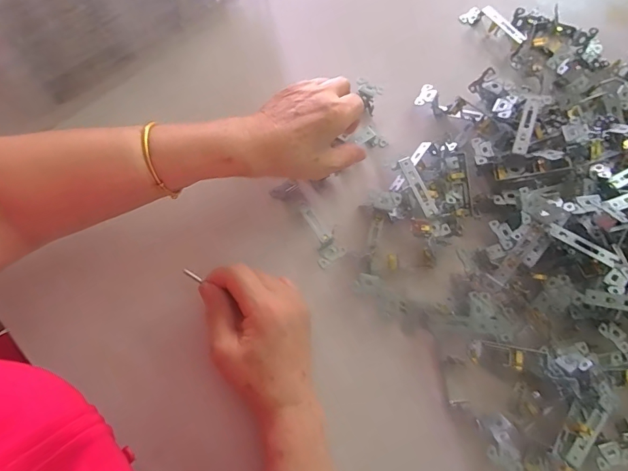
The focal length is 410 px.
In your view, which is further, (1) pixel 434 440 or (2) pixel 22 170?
(1) pixel 434 440

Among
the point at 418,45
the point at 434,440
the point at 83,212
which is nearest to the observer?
the point at 83,212

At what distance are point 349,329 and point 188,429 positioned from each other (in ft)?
0.591

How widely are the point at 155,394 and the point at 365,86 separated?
40.1cm

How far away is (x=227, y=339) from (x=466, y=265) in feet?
0.847

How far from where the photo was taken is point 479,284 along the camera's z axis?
405 millimetres

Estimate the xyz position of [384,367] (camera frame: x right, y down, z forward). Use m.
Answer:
(0.068, 0.128, 0.397)

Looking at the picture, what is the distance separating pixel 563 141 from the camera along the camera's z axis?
413mm

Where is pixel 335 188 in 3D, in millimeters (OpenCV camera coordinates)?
(24, -53, 456)

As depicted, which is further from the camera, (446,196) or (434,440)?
(446,196)

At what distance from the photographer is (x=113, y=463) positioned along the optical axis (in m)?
0.262

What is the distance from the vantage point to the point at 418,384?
1.272 feet

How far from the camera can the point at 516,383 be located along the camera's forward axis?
1.283ft

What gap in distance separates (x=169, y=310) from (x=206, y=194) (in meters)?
0.129

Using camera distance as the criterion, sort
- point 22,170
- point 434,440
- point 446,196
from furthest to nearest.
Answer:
1. point 446,196
2. point 434,440
3. point 22,170

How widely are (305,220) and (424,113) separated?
0.202 metres

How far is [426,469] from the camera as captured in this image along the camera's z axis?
0.373 metres

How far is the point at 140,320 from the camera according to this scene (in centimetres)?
41.5

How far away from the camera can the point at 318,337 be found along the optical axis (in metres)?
0.409

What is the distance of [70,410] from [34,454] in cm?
3.7

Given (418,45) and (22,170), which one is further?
(418,45)

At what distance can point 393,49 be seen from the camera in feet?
1.838

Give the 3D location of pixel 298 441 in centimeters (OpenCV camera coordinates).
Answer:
(-1.2, 16.0, 31.6)
